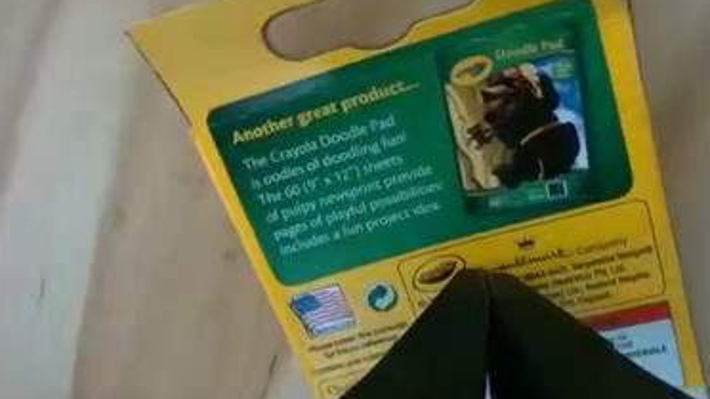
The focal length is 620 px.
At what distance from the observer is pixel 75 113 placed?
0.13 metres

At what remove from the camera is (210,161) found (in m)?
0.11

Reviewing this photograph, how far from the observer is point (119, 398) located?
0.16 metres

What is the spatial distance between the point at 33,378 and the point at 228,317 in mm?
54

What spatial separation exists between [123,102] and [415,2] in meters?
0.06

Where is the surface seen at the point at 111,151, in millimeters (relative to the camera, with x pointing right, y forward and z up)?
(-50, 134, 10)

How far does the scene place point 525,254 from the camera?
10.6 cm

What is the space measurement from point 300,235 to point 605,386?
0.06m

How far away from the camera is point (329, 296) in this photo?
115 mm

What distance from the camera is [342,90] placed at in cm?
10.3

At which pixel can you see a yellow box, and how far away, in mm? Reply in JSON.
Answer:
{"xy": [460, 199], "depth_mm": 105}

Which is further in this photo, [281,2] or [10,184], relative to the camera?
[10,184]

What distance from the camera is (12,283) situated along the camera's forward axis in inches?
5.92

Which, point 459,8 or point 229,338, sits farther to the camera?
point 229,338

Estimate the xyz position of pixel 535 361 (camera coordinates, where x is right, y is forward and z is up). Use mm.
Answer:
(21, 71, -19)

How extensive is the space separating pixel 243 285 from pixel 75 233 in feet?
0.12

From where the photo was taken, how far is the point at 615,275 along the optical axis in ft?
0.34
